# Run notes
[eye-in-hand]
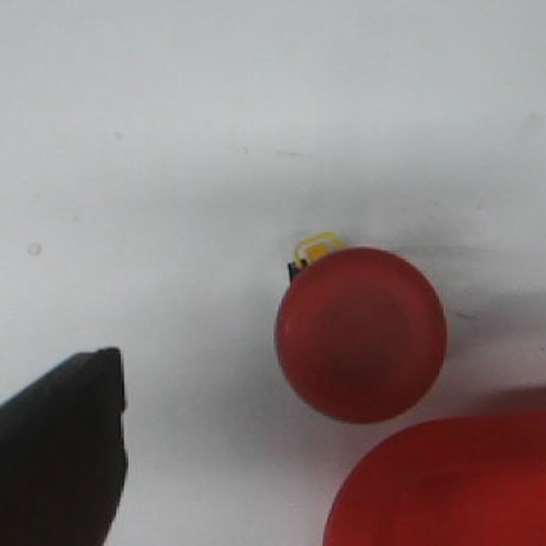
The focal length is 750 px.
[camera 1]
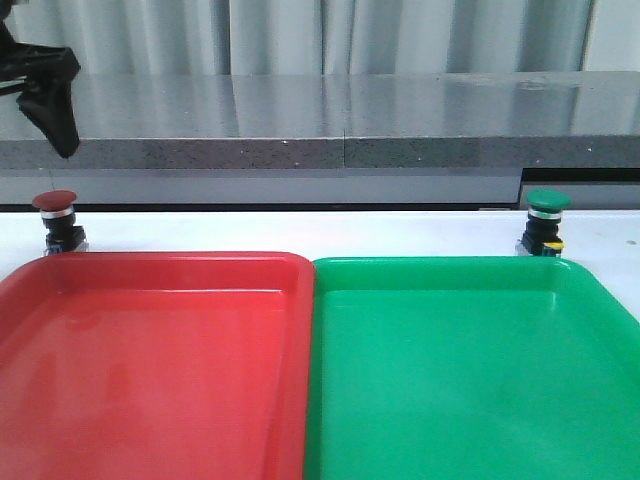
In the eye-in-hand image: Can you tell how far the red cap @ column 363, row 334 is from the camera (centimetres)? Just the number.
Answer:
17.1
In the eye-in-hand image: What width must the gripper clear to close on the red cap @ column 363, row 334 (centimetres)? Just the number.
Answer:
4.0
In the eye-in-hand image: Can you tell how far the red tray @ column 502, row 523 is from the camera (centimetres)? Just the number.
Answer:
24.1
